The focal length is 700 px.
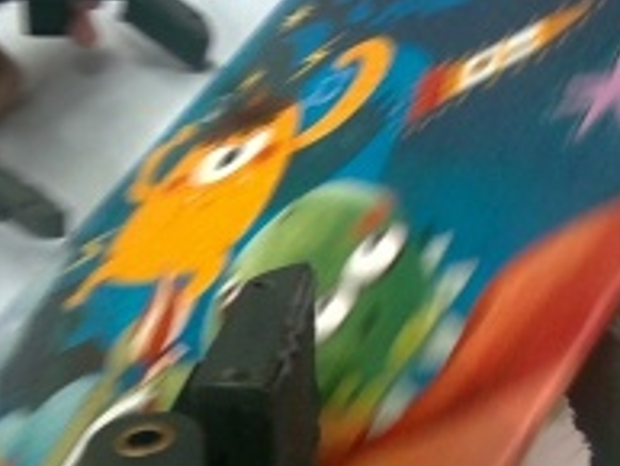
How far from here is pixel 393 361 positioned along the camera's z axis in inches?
3.91

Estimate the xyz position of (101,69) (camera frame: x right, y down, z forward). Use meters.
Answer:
(-0.093, -0.073, 0.333)

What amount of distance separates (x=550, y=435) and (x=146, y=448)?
0.408 ft

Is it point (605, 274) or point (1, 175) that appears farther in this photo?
point (1, 175)

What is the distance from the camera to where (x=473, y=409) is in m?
0.08

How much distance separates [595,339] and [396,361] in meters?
0.03

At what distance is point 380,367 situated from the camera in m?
0.10

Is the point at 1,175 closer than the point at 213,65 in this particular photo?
Yes

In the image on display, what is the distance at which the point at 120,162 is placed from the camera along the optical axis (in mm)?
289

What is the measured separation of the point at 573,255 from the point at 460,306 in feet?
0.06

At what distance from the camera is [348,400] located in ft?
0.33

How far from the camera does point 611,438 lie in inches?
3.09

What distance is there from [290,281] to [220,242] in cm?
8.8

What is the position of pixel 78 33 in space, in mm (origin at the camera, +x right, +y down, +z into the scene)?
(-98, -85, 319)

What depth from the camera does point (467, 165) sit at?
13.2 centimetres

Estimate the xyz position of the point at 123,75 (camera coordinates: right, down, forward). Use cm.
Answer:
(-8.0, -6.8, 32.1)

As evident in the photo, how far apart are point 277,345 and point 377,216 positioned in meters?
0.07

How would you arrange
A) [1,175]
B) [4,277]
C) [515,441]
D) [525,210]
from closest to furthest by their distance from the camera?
1. [515,441]
2. [525,210]
3. [1,175]
4. [4,277]

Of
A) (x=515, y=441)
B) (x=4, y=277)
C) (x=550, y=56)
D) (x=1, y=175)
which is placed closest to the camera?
(x=515, y=441)

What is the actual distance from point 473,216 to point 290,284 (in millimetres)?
35

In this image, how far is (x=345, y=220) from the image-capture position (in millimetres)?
155

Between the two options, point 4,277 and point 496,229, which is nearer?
point 496,229

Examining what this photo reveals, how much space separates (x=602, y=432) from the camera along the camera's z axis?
0.08 m
